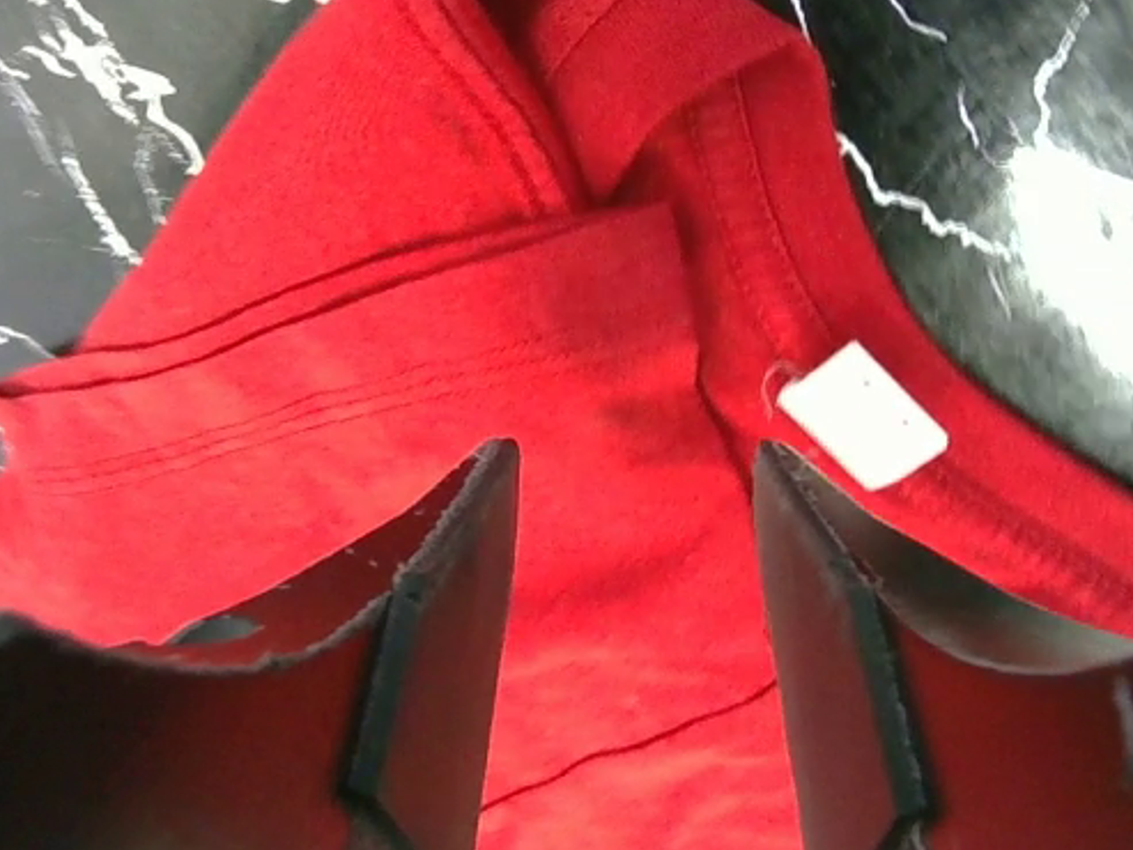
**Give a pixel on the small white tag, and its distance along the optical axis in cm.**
(862, 416), 16.7 centimeters

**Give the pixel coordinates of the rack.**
No rack in view, so I can't say.

